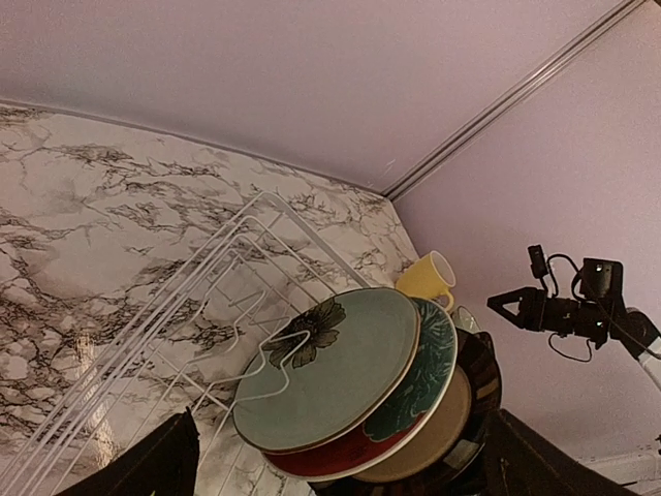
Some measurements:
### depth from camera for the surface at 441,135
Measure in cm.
80.9 centimetres

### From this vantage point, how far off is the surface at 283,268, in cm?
50.4 centimetres

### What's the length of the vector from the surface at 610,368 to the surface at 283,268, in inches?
28.0 inches

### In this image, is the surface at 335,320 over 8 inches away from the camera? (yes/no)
Yes

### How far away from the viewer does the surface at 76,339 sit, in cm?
25.3 centimetres

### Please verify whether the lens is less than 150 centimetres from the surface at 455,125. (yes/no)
Yes

